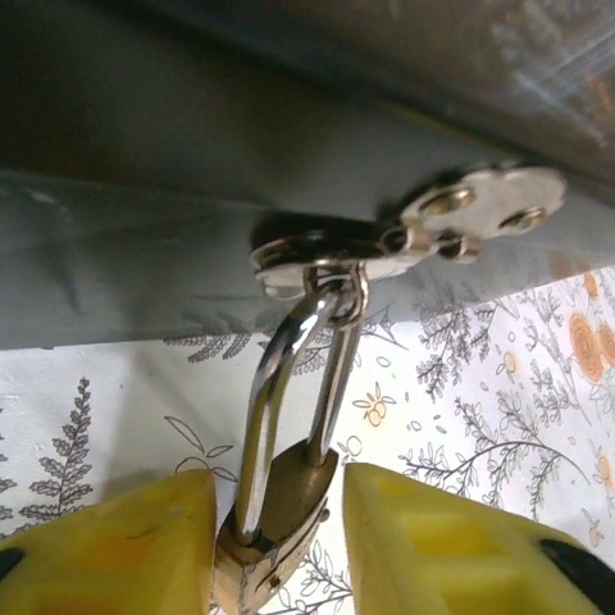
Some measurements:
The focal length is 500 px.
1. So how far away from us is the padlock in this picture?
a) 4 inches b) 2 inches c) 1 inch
a) 4 inches
